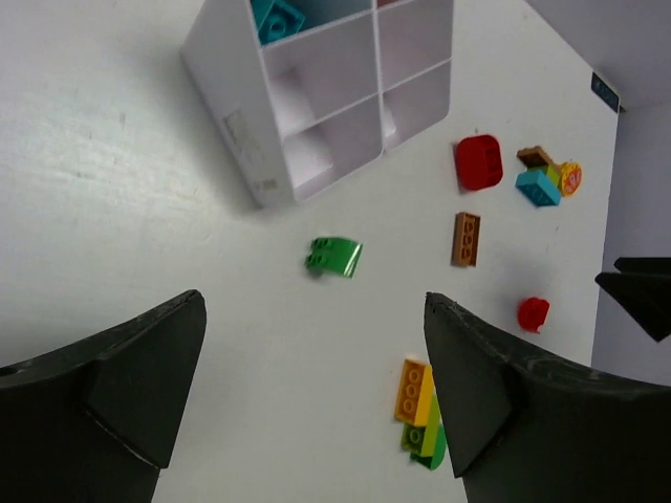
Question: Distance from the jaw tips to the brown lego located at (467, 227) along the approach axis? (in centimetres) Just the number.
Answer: 25.8

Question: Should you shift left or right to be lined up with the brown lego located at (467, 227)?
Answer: right

